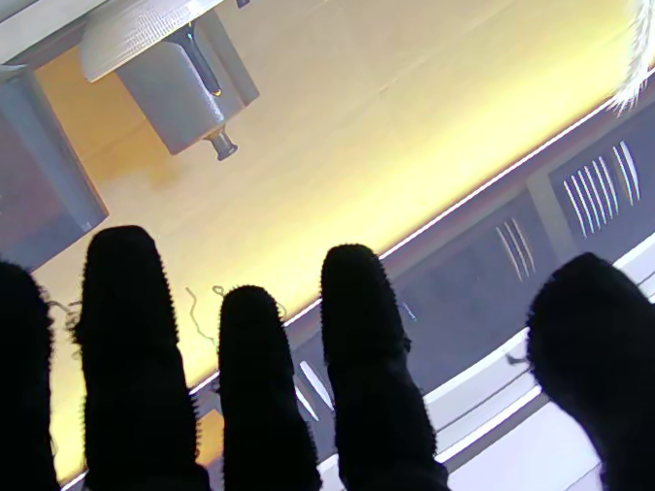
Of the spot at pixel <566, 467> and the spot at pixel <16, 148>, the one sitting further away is the spot at pixel <566, 467>.
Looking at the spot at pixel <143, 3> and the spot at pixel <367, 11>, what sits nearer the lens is the spot at pixel <143, 3>.
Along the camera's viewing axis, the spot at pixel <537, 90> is 0.637 metres out.
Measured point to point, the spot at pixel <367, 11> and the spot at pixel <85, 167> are 0.310 metres apart.
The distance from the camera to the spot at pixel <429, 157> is 0.603 metres.
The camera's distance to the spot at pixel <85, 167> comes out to 0.464 metres.
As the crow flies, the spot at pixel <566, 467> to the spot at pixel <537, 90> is 0.483 metres.
